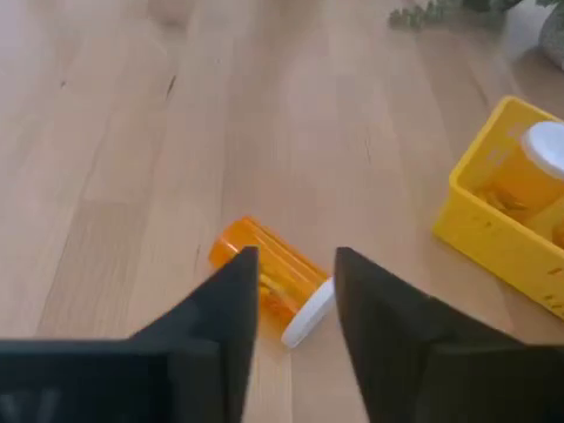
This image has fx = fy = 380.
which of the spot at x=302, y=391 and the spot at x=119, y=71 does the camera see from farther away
spot at x=119, y=71
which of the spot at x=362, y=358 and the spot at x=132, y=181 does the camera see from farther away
spot at x=132, y=181
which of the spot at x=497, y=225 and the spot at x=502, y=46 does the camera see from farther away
spot at x=502, y=46
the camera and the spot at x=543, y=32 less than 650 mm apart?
yes
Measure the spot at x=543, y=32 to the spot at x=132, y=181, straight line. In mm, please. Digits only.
425
